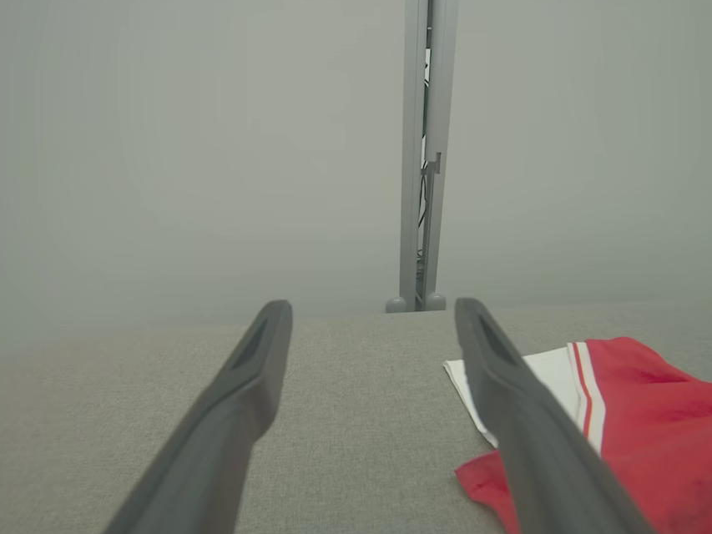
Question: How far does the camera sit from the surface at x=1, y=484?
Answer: about 27.7 cm

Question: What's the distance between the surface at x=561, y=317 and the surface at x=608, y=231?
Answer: about 37.3 cm

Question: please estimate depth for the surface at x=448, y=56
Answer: about 61.9 cm

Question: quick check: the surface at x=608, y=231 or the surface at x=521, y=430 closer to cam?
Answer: the surface at x=521, y=430

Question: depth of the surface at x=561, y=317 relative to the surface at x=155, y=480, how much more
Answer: about 39.9 cm

